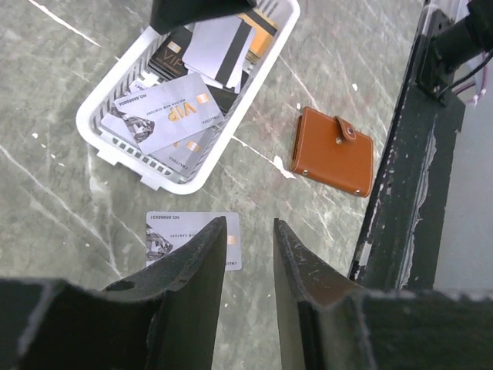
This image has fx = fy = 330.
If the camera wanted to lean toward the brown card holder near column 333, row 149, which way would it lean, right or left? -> right
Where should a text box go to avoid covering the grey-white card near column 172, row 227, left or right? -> right
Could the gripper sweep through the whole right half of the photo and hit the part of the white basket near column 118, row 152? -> no
